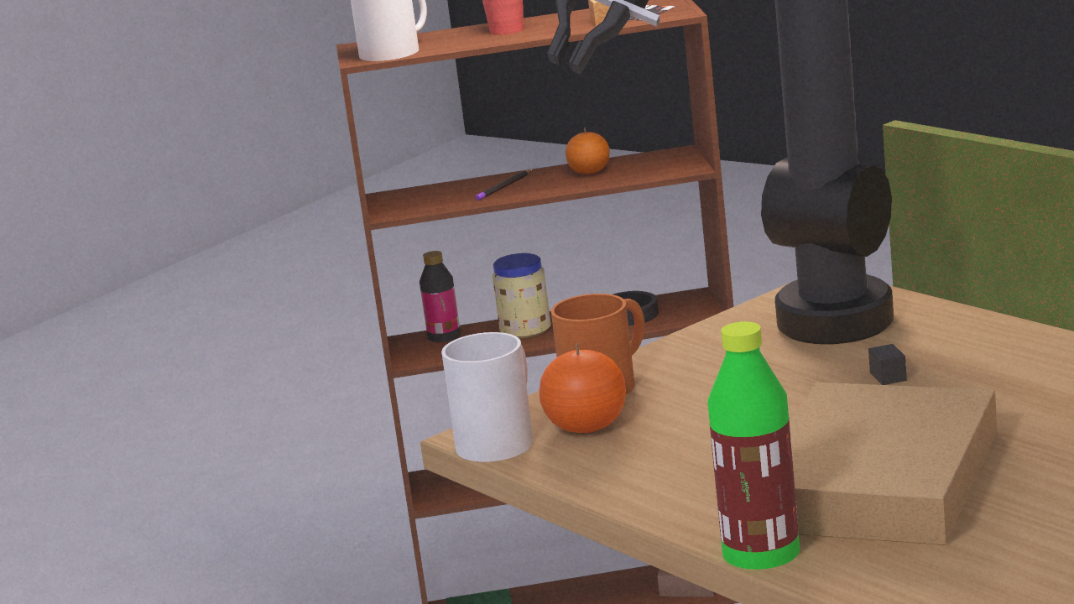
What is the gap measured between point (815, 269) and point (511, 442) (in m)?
0.37

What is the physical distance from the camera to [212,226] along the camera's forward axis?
5.60 m

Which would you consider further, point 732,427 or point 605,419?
point 605,419

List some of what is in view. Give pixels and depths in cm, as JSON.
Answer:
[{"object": "mug", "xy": [488, 396], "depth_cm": 187.9}]

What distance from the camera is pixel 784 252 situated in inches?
198.23

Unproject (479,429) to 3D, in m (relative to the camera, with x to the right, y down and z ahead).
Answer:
(-0.051, 0.114, 1.891)

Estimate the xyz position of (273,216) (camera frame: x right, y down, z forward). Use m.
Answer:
(-0.719, -0.234, 5.771)

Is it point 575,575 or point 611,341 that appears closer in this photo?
point 611,341

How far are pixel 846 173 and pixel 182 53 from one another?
365.7 cm

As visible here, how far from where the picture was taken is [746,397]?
5.264 ft

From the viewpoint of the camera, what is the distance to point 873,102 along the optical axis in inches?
214.03

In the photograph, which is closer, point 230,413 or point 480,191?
point 480,191

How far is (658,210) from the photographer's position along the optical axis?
545.2 cm

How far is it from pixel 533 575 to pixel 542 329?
52.7cm

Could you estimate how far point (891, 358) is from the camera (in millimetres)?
1949

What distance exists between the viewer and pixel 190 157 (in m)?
5.51

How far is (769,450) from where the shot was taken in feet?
5.30

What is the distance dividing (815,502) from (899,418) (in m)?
0.15
